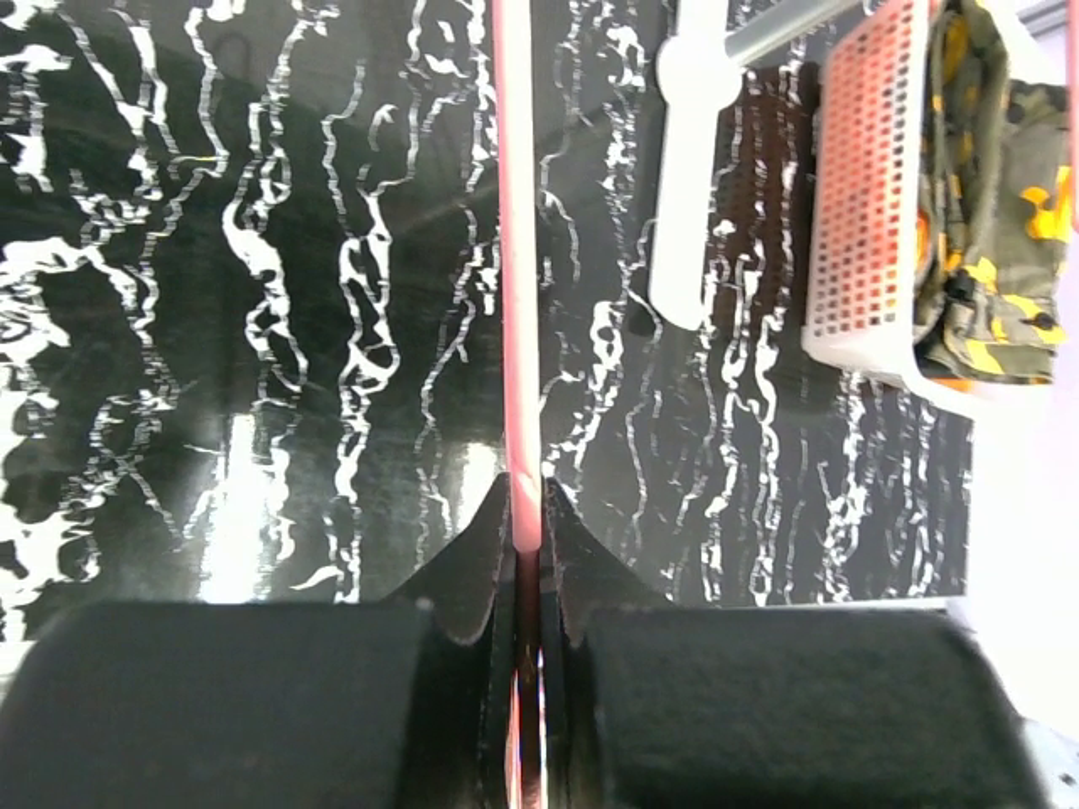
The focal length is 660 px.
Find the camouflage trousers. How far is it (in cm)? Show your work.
Location: (987, 302)
Endpoints: (988, 380), (1001, 40)
Apparent size = √((1001 − 988)² + (380 − 40)²) = 340 px
True size ≈ 25.9 cm
Depth = focal length × true size / apparent size = 660 × 25.9 / 340 = 50.3 cm
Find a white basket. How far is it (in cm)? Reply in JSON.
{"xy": [860, 307], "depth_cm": 49.2}
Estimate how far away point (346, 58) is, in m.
0.33
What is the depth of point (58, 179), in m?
0.26
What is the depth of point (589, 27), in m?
0.42
